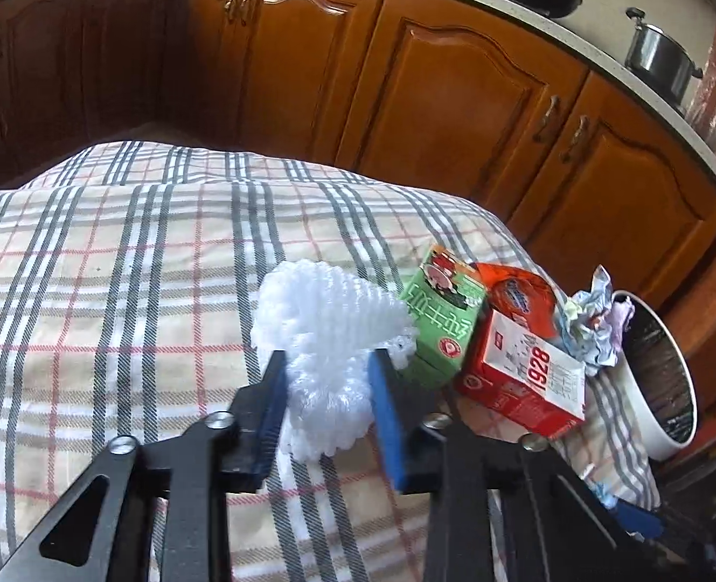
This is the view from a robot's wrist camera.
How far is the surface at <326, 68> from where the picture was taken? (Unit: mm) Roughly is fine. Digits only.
692
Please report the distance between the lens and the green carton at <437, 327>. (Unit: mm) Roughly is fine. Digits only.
172
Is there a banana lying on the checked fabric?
No, there is no banana on the checked fabric.
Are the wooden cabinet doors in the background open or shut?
The wooden cabinet doors are shut.
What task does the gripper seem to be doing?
Picking up a white foam net
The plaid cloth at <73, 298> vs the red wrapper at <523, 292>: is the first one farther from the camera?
No.
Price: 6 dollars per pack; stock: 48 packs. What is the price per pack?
The price is 6 dollars per pack.
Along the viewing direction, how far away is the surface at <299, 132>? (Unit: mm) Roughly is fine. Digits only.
843
